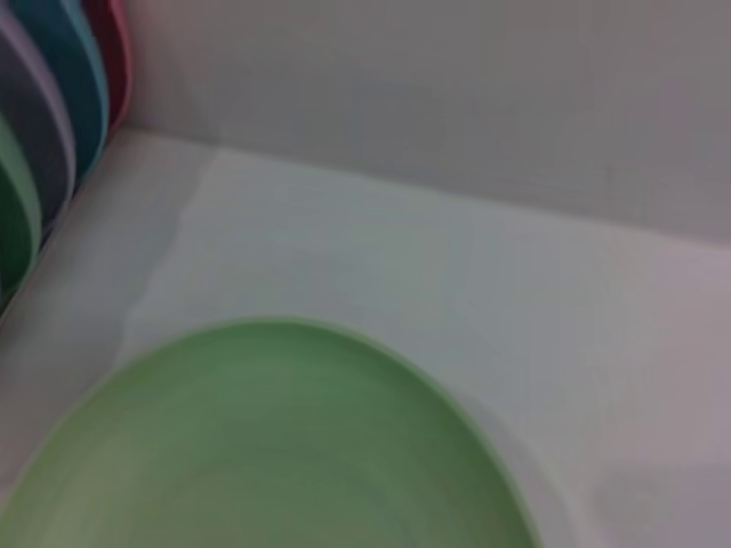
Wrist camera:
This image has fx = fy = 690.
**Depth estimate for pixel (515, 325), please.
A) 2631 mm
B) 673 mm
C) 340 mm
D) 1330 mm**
C) 340 mm

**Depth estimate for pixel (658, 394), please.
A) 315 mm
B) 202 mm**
A) 315 mm

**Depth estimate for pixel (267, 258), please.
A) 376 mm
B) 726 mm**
A) 376 mm

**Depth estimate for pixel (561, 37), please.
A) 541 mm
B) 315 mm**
B) 315 mm

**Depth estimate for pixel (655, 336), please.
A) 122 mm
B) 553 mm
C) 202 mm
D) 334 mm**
D) 334 mm

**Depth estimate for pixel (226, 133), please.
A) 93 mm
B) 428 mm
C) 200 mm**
B) 428 mm

